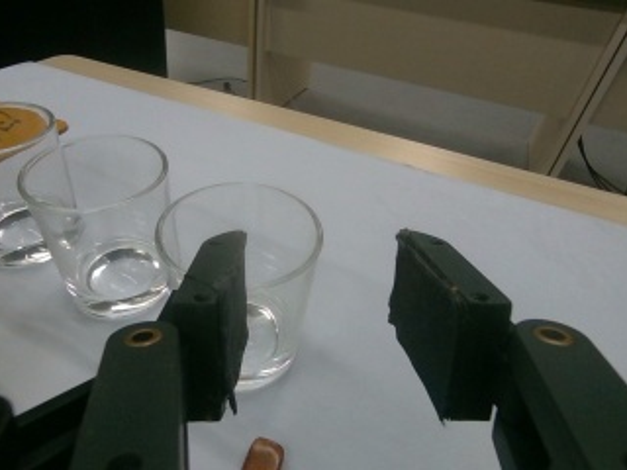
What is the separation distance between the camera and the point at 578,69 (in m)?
1.393

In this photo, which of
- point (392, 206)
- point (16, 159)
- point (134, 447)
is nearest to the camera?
point (134, 447)

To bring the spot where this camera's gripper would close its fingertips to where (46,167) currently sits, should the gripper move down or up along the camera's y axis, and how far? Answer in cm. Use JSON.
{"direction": "up", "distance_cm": 4.3}

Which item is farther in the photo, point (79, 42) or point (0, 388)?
point (79, 42)

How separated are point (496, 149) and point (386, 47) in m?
0.783

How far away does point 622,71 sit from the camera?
1.347 metres

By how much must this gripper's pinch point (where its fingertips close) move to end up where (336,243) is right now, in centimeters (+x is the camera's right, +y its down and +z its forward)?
(1.6, 0.0, 20.4)

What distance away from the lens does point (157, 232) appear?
177 millimetres

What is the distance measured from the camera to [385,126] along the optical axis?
2.085 meters

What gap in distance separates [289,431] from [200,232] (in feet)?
0.349

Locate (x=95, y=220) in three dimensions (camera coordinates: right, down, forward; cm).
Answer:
(-10.1, -0.7, 19.0)

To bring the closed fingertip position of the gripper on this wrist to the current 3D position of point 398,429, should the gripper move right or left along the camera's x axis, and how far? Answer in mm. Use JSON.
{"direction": "right", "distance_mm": 41}

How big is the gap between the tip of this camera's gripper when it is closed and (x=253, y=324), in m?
0.076

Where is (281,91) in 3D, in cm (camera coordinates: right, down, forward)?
(-15.9, -69.4, 204.9)

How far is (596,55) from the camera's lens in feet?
4.447

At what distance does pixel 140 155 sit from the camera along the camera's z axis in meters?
0.238

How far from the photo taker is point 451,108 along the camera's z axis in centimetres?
233.0

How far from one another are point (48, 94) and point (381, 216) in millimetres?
403

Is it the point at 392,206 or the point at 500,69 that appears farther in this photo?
the point at 500,69

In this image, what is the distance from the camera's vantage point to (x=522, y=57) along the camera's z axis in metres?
1.425

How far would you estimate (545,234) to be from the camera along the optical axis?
0.358 metres

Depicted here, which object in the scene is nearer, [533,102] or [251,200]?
[251,200]

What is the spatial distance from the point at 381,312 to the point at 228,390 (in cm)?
20.2

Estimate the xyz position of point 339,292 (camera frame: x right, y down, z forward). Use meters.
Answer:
(0.017, 0.038, 0.279)

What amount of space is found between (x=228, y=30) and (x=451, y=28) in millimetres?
883

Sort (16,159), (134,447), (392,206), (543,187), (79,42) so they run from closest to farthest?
(134,447)
(16,159)
(392,206)
(543,187)
(79,42)

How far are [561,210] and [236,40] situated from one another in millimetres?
1677
